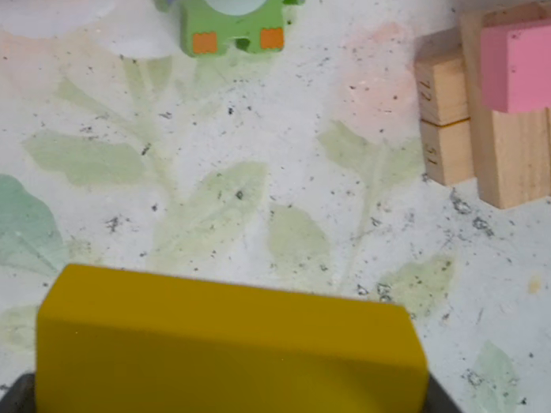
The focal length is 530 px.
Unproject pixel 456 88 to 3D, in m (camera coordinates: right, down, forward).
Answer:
(0.073, -0.047, 0.222)

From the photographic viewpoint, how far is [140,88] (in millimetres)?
198

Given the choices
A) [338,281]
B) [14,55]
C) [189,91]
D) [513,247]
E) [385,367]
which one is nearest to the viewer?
[385,367]

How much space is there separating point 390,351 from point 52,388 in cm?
5.3

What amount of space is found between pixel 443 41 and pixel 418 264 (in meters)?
0.10

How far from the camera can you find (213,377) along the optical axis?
8.7 cm

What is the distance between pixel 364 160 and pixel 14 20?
5.93 inches

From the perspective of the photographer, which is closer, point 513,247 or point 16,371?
point 16,371

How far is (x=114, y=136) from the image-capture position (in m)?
0.20

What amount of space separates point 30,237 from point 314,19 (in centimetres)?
13.8

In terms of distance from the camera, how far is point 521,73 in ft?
0.64

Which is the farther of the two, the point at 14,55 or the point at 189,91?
the point at 189,91

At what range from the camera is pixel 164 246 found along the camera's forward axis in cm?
22.2

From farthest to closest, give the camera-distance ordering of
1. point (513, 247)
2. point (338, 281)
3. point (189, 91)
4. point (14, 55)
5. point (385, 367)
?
point (513, 247)
point (338, 281)
point (189, 91)
point (14, 55)
point (385, 367)

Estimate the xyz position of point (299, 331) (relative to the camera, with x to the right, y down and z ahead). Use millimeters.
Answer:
(3, 17, 90)

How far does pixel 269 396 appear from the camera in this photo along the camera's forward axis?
0.291ft

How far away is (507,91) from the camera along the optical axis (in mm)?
195

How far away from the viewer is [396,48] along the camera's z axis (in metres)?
0.22

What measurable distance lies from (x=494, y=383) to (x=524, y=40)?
0.564ft

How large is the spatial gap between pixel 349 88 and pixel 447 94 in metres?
0.04

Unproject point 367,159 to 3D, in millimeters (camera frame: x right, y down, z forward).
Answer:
(38, -21, 237)

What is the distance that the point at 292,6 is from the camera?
8.09 inches

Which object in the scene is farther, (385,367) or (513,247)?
(513,247)
